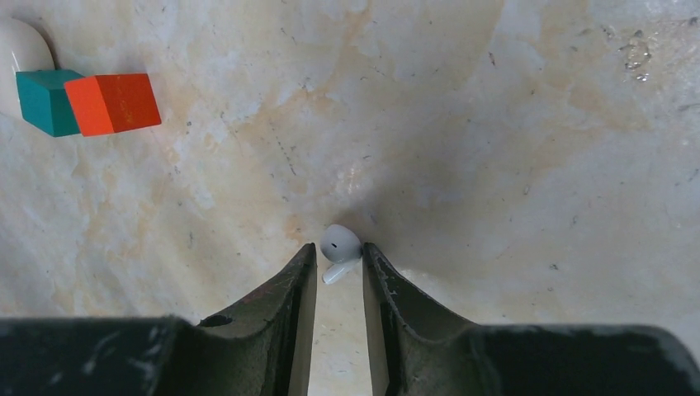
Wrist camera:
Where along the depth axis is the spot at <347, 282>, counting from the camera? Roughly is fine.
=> The camera is separated from the spot at <347, 282> by 162 millimeters.
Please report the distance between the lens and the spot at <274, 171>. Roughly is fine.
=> The camera is separated from the spot at <274, 171> by 158 millimeters.
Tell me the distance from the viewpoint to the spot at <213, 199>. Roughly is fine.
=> The spot at <213, 199> has a depth from the camera of 181 millimeters.
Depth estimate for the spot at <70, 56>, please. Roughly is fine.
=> The camera depth at the spot at <70, 56> is 190 millimeters.
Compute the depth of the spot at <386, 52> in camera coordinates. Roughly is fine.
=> The picture puts the spot at <386, 52> at a depth of 122 millimeters.
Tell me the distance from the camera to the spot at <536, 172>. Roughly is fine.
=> The z-distance from the camera to the spot at <536, 172> is 114 millimeters.
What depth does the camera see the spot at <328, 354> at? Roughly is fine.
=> Along the camera's viewing axis, the spot at <328, 354> is 184 millimeters out.
